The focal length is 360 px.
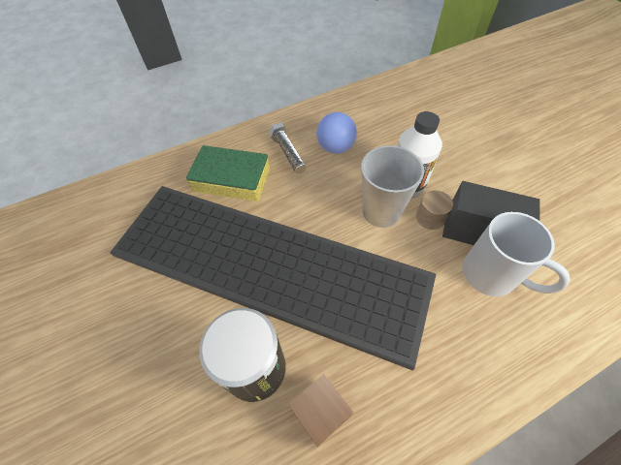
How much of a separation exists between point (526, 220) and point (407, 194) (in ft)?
0.474

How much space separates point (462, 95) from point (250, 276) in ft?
1.763

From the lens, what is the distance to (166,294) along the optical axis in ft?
1.585

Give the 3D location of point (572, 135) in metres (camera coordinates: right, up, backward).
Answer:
(0.460, 0.171, -0.628)

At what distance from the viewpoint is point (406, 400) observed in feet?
1.339

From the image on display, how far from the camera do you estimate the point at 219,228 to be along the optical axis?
20.42 inches

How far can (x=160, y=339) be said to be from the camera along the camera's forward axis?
17.76 inches

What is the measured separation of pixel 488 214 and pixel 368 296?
187mm

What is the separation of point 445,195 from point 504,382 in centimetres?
25.0

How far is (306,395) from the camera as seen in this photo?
0.370 m

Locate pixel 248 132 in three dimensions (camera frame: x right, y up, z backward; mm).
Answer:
(-111, 182, -649)

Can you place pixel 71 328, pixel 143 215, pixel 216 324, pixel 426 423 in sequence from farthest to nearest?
pixel 143 215
pixel 71 328
pixel 426 423
pixel 216 324

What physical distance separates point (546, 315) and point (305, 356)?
1.023 ft

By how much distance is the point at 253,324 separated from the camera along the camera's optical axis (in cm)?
34.7

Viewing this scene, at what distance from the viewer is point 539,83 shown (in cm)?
70.5

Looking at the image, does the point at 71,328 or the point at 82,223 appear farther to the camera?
the point at 82,223

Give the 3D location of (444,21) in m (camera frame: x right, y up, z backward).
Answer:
(0.589, 0.926, -1.573)

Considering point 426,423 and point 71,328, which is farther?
point 71,328

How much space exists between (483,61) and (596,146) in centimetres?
28.1

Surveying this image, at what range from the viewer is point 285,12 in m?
2.052

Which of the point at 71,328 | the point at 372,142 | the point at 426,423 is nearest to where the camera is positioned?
the point at 426,423

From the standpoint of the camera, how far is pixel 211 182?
0.544m
